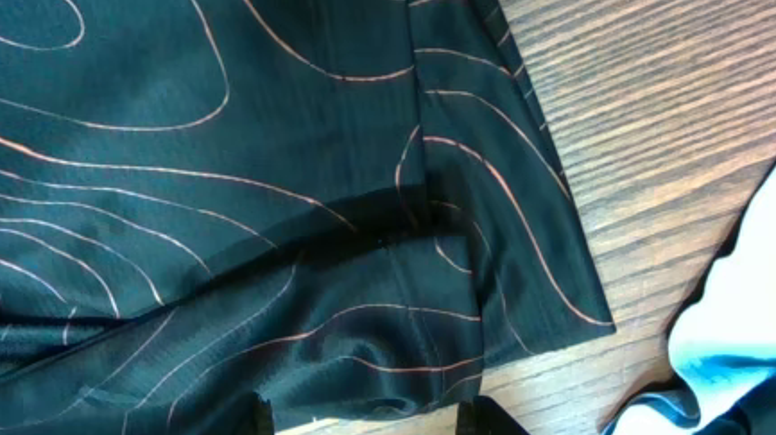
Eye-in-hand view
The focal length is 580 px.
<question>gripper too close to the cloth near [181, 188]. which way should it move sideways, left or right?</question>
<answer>Right</answer>
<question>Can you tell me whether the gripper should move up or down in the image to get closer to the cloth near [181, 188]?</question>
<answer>Up</answer>
